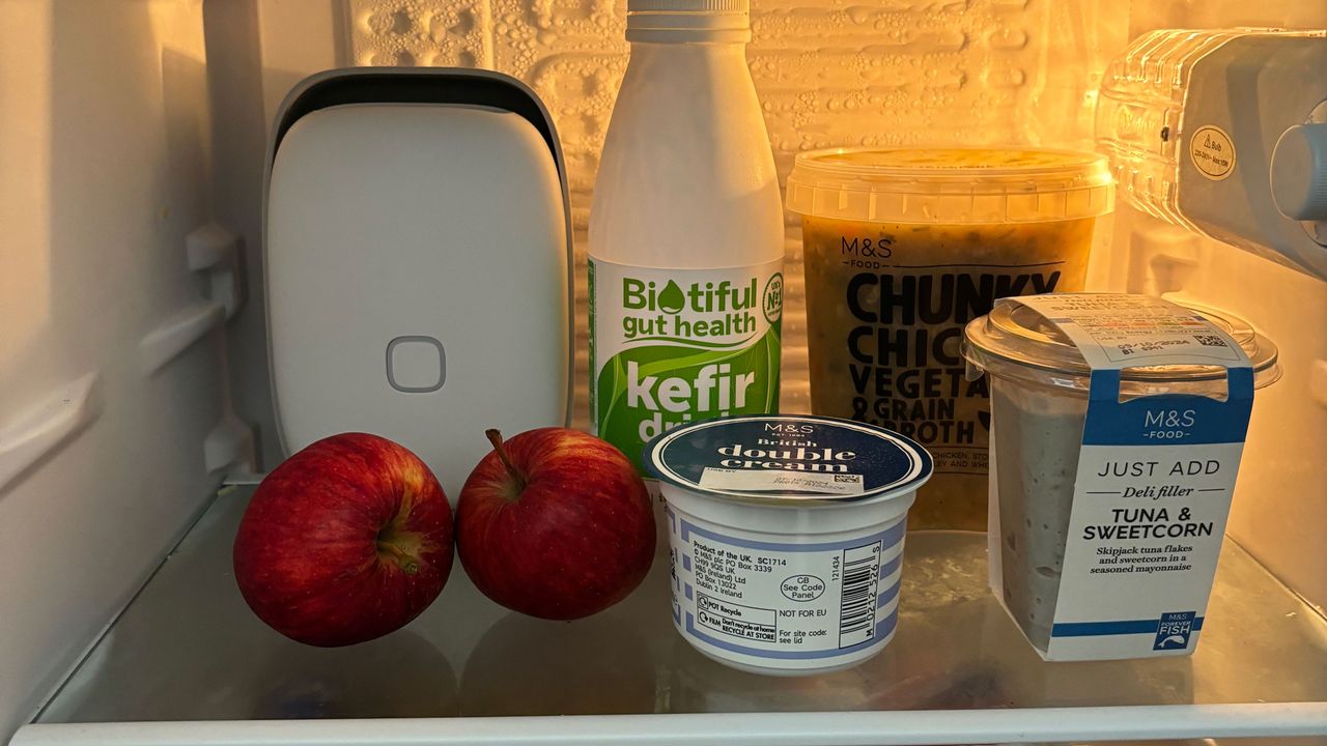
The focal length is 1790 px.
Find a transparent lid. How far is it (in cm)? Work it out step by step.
Location: (952, 184)
Edge pixels: (790, 184), (1111, 184)
Apparent span = 1111 - 790 = 321 px
Physical span: about 11.3 cm
Distance = focal length * physical span / apparent span = 1790 * 11.3 / 321 = 63.0 cm
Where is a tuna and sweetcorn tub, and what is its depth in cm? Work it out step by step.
Location: (1112, 463)
Edge pixels: (1099, 657), (1126, 296)
Apparent span = sqrt((1126 - 1099)^2 + (657 - 296)^2) = 362 px
Physical span: about 11.2 cm
Distance = focal length * physical span / apparent span = 1790 * 11.2 / 362 = 55.4 cm
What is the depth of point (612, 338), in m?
0.617
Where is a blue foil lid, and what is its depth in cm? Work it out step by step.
Location: (787, 459)
Edge pixels: (647, 454), (930, 465)
Apparent span = sqrt((930 - 647)^2 + (465 - 454)^2) = 283 px
Physical span: about 8.9 cm
Distance = focal length * physical span / apparent span = 1790 * 8.9 / 283 = 56.3 cm
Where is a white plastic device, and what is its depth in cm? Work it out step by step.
Location: (416, 263)
Edge pixels: (403, 72), (451, 498)
Apparent span = sqrt((451 - 403)^2 + (498 - 72)^2) = 429 px
Physical span: about 15.3 cm
Distance = focal length * physical span / apparent span = 1790 * 15.3 / 429 = 63.8 cm
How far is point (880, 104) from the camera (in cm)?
72.6
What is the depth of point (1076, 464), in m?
0.547
